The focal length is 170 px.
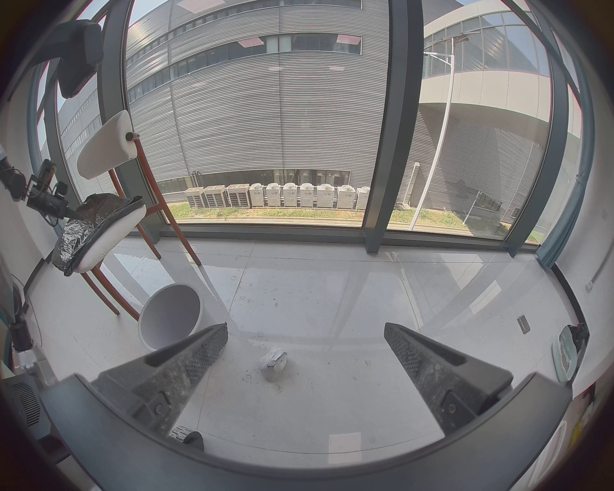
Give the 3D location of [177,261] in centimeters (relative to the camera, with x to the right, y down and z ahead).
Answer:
(-77.1, 9.1, 84.5)

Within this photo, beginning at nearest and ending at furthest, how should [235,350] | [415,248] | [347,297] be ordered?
[235,350] → [347,297] → [415,248]

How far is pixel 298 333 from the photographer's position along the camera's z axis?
1.903 ft

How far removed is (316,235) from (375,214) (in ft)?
1.141

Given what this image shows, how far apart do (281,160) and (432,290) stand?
101.1cm

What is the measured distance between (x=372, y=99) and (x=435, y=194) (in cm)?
62.6

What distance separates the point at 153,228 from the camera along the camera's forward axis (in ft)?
3.064

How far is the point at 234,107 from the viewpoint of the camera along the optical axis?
600 mm

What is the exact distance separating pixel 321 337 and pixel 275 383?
0.229 m

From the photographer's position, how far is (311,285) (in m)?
0.749

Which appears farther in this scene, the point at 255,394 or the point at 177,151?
the point at 177,151

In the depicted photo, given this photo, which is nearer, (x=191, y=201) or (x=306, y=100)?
(x=306, y=100)

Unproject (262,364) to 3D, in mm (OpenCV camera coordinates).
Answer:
(-140, 383, 459)

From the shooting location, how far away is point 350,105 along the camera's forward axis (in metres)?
0.580

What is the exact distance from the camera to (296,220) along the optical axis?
1014 millimetres

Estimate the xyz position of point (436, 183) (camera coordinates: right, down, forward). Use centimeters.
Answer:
(74.2, -35.1, 75.5)

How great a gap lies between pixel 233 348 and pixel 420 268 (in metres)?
0.987

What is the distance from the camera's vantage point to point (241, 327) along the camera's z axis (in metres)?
0.589

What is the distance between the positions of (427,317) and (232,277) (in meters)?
0.934

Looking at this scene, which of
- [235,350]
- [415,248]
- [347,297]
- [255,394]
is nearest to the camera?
[255,394]

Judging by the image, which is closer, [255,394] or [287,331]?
[255,394]

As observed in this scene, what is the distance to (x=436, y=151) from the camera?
642mm

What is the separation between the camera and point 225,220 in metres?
1.048
